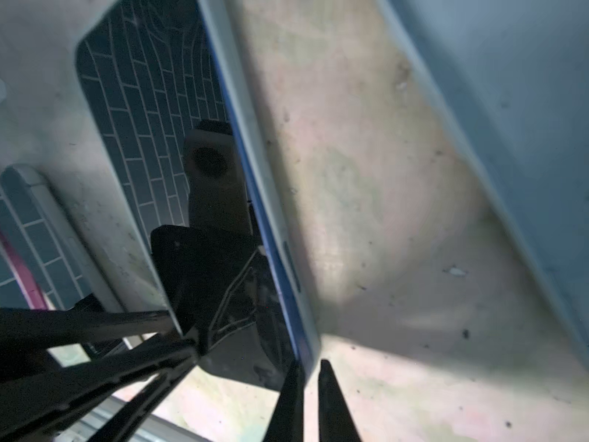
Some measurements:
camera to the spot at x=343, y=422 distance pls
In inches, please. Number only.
2.5
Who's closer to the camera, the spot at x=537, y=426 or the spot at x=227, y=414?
spot at x=537, y=426
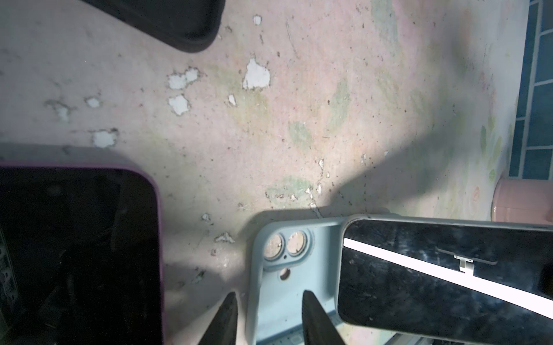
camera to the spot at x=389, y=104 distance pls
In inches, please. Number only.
6.4
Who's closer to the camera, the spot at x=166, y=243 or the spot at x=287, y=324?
spot at x=166, y=243
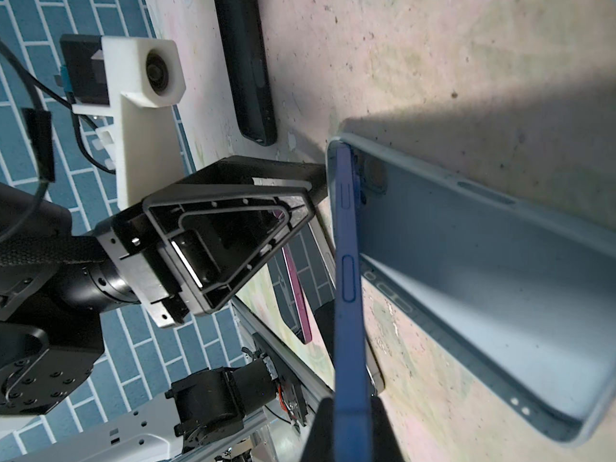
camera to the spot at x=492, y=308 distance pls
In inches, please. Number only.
4.7
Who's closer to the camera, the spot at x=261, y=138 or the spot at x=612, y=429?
spot at x=612, y=429
